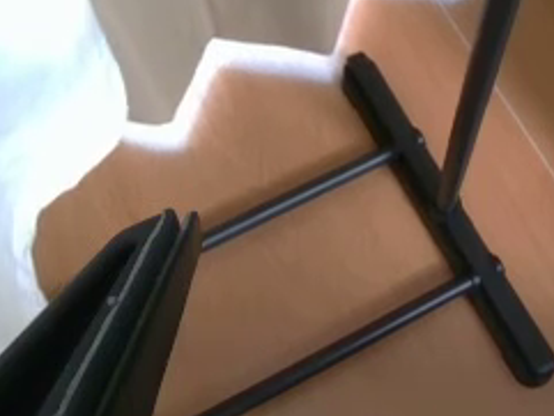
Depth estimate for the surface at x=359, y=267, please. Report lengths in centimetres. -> 76.6
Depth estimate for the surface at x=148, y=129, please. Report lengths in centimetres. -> 85.4
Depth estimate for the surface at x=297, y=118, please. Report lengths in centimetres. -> 84.7
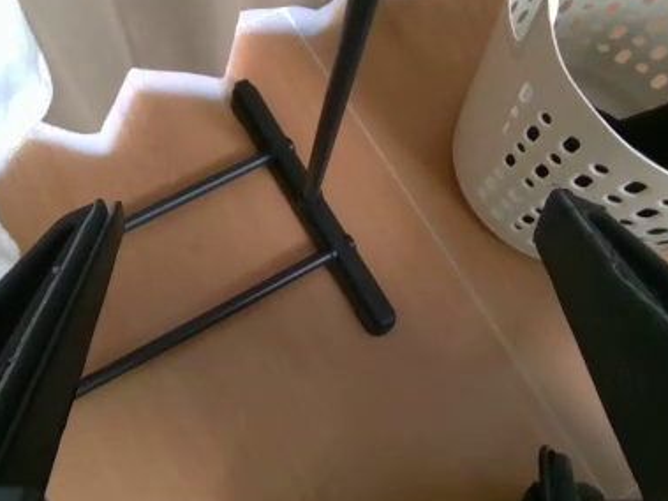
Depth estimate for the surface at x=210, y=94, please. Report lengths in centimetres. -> 83.4
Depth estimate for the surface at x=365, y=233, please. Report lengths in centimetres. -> 79.3
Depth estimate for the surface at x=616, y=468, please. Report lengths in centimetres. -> 73.7
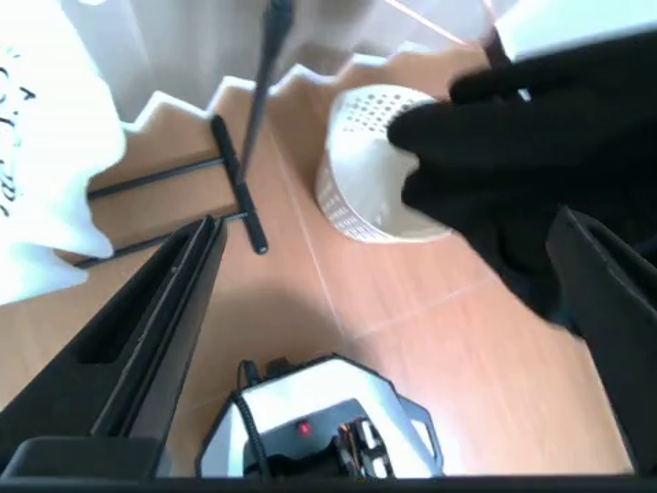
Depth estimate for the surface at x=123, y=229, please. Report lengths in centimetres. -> 116.4
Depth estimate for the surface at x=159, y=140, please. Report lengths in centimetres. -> 121.2
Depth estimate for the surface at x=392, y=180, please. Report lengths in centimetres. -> 132.0
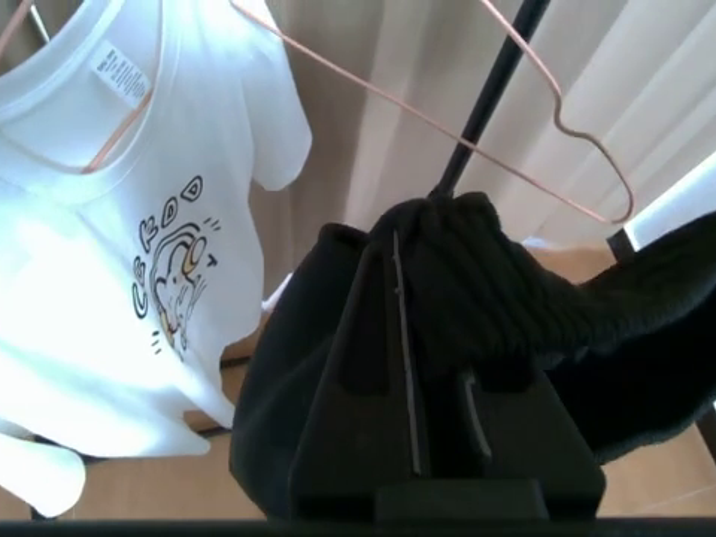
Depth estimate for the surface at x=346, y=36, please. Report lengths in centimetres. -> 65.3
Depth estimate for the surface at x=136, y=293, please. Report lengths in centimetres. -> 46.6
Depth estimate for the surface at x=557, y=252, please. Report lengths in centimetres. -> 158.1
